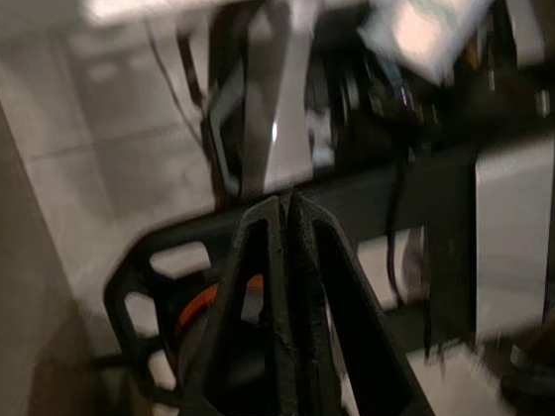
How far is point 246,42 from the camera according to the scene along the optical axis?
3.103 feet

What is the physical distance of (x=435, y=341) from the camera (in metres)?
0.45

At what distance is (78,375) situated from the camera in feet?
3.73

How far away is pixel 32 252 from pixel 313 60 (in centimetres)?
54.8

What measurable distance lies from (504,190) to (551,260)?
0.07 meters

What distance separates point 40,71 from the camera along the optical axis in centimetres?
107.9

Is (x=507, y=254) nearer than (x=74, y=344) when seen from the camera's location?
Yes

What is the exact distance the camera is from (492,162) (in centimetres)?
39.3

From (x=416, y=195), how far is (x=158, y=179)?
2.883 ft

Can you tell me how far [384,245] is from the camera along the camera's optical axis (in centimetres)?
40.8

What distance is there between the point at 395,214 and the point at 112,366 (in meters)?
1.11

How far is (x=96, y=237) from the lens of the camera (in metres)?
1.24

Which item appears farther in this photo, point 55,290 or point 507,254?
point 55,290

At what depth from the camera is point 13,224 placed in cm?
97.9

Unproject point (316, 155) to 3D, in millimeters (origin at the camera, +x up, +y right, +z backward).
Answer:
(80, 58, -1010)

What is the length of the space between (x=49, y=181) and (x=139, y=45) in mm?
300

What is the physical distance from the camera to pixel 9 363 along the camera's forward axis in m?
0.80

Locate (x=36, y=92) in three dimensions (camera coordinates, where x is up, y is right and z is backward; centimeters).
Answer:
(19.7, -41.4, -109.1)

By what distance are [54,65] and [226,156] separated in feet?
1.14

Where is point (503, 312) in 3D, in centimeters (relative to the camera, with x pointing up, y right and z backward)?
(-7.2, 15.3, -44.6)
